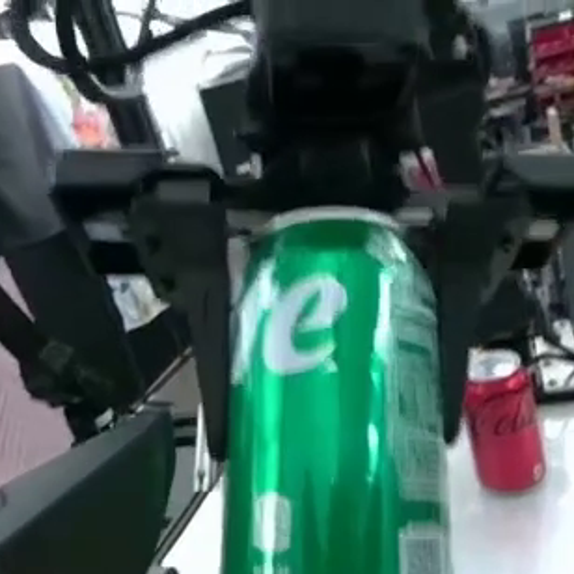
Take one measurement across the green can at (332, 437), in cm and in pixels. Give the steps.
Actual size: about 5.9 cm
Edges: (230, 437), (440, 437)
Size in pixels = 440 - 230 = 210 px
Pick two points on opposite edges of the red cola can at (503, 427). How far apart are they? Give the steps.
Actual size: about 13.1 cm
Edges: (491, 350), (513, 490)
Size in pixels = sqrt((513 - 491)^2 + (490 - 350)^2) = 142 px
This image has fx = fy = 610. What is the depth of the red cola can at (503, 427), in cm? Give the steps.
Distance from the camera = focal length * actual size / size in pixels = 610 * 13.1 / 142 = 56.3 cm
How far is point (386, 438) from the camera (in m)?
0.16
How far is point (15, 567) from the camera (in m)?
0.06
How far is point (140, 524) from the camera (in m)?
0.09
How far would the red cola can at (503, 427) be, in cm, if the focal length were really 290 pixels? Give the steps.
Distance from the camera = focal length * actual size / size in pixels = 290 * 13.1 / 142 = 26.8 cm
